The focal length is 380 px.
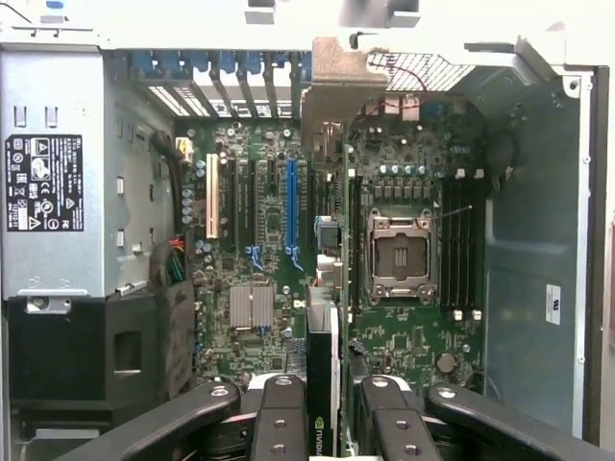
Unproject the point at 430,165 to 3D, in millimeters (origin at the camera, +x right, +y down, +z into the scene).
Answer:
(132, -74, 401)

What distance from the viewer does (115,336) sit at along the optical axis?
260 mm

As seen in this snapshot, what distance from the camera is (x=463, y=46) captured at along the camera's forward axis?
10.47 inches

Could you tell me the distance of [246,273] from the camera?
398 millimetres

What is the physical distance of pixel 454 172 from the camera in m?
0.401

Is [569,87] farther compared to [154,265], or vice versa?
[154,265]

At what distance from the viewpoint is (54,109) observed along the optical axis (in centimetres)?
24.7

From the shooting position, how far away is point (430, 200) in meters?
0.402

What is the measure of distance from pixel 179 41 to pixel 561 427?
382mm

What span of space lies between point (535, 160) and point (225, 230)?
29.5cm

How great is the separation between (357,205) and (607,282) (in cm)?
21.9

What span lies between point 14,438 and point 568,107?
454mm

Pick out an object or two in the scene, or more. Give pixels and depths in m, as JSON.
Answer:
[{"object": "green board", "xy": [258, 240], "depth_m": 0.398}, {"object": "gpu", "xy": [325, 351], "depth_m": 0.123}, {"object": "square chip socket", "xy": [398, 254], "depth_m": 0.400}]

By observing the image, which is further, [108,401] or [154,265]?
[154,265]

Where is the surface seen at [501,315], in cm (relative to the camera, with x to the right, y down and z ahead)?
(19.4, 8.0, 37.5)

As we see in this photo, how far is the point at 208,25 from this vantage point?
24.4 centimetres

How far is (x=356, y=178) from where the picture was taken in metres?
0.391

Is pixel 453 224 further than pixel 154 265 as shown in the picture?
Yes
